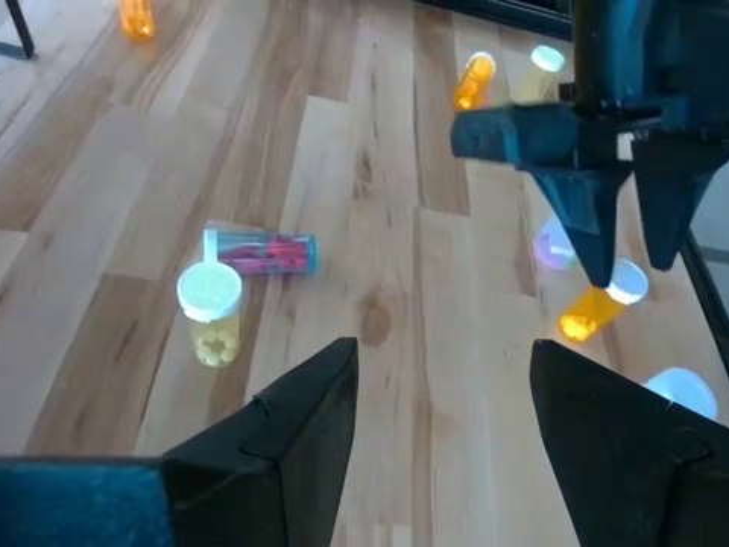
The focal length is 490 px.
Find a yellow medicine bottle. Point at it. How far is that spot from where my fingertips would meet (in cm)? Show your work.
Where the fingertips would meet: at (454, 363), depth: about 11.0 cm
Yellow medicine bottle: at (211, 283), depth: about 21.6 cm
Forward = object depth - fingertip depth = 21.6 - 11.0 = 10.6 cm
Right of the fingertips: about -9.7 cm
Down from the fingertips: about -1.7 cm
Straight-line distance = sqrt(forward^2 + right^2 + down^2) = sqrt(10.6^2 + (-9.7)^2 + (-1.7)^2) = 14.5 cm
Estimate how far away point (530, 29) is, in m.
0.567
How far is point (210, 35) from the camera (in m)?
0.415
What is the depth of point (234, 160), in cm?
34.3
